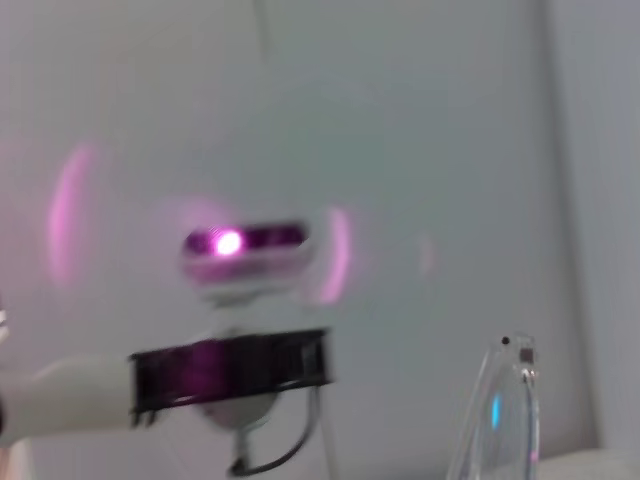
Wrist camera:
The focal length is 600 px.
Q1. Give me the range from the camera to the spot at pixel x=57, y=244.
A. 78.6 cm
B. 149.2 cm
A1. A

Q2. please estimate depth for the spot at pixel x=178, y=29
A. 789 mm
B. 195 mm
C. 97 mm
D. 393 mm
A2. A

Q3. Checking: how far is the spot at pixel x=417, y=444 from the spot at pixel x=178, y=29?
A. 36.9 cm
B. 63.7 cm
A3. B

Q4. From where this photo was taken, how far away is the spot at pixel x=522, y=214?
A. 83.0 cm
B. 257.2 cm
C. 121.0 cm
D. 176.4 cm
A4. A

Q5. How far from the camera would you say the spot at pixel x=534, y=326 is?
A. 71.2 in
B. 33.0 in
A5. B

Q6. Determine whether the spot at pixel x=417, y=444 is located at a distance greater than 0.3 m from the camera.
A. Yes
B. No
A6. A

